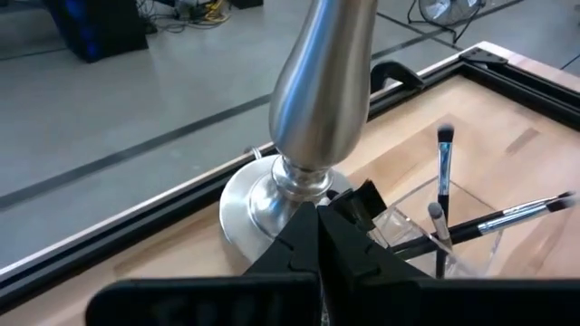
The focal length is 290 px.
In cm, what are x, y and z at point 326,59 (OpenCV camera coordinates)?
(1.5, -4.7, 13.0)

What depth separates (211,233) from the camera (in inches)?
10.56

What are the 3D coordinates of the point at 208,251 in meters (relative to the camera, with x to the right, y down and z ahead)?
(-0.073, 0.075, 0.256)

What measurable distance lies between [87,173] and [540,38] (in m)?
3.695

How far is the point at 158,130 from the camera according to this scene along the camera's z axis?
1.615 metres

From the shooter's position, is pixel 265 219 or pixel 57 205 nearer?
pixel 265 219

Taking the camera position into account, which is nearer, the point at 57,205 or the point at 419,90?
the point at 419,90

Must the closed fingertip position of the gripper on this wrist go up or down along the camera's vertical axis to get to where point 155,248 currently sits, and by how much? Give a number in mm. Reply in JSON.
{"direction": "down", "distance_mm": 54}

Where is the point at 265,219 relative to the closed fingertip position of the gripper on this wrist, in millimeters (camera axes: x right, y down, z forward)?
(-31, 23, 120)

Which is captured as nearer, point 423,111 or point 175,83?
point 423,111

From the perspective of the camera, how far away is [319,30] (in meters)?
0.124

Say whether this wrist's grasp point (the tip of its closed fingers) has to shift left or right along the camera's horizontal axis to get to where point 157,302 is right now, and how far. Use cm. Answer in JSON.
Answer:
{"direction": "left", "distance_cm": 2.7}

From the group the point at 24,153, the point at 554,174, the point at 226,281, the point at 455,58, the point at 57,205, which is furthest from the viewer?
the point at 24,153

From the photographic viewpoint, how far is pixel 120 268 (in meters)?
0.241

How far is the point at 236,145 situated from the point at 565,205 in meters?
1.480

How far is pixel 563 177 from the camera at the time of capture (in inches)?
13.50

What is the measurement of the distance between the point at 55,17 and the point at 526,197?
2.542 metres

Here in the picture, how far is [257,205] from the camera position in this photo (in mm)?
240

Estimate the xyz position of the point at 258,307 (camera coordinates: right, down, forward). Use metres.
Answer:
(-0.004, 0.018, 0.036)

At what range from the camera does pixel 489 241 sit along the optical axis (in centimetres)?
27.9

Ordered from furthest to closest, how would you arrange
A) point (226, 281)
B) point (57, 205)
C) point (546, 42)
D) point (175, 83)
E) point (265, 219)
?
point (546, 42)
point (175, 83)
point (57, 205)
point (265, 219)
point (226, 281)

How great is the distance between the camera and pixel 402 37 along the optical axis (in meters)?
2.589

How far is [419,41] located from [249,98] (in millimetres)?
1684

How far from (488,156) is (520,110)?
0.142 metres

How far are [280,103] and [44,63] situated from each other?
2588 millimetres

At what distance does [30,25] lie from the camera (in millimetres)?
2334

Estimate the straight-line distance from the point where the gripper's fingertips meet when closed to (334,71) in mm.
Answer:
67
